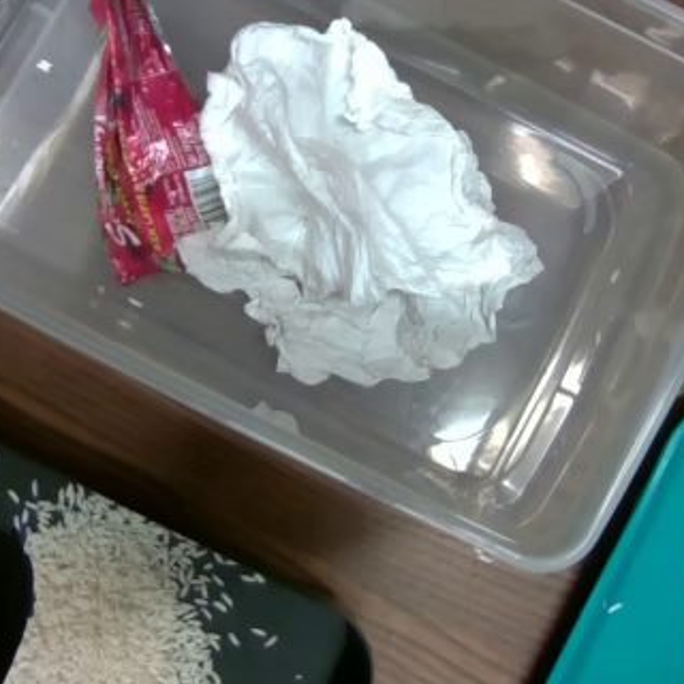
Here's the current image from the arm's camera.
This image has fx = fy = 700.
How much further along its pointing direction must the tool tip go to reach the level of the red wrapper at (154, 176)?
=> 22.5 centimetres
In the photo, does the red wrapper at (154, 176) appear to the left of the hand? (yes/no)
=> Yes
